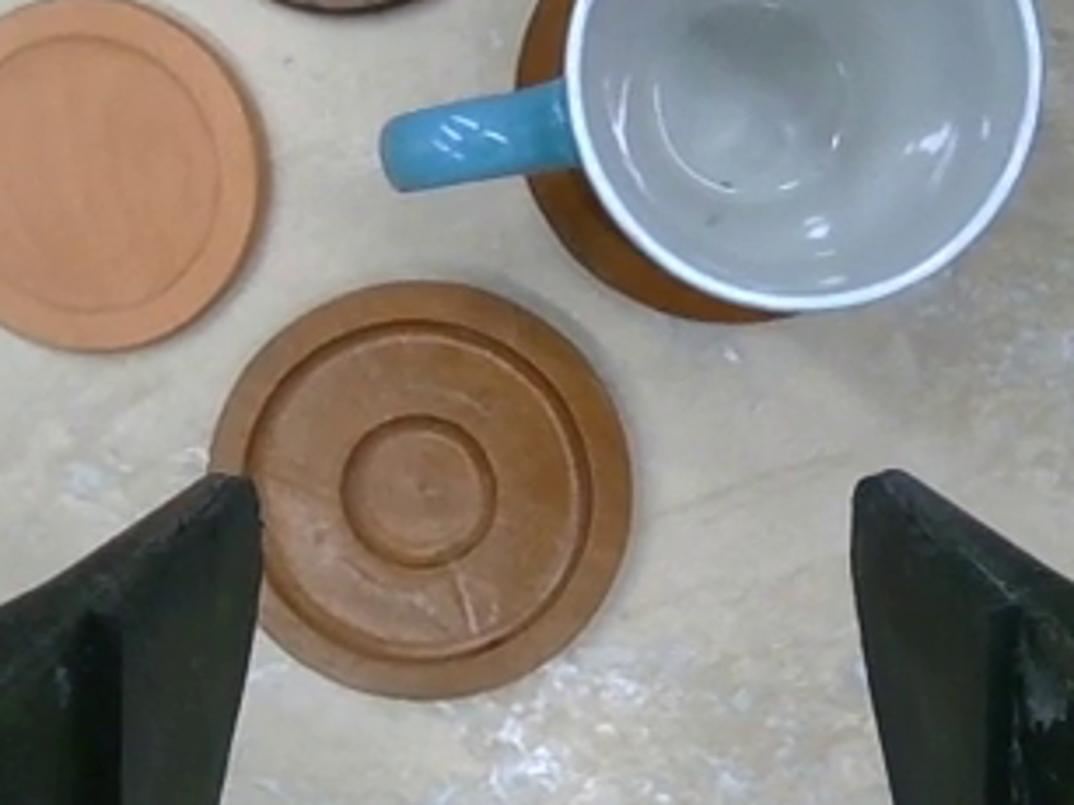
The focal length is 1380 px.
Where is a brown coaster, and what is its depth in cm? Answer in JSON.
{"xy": [428, 439], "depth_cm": 35.6}
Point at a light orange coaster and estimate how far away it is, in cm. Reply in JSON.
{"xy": [89, 166], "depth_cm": 34.9}
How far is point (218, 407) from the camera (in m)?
0.363
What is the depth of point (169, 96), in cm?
34.6
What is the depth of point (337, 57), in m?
0.350
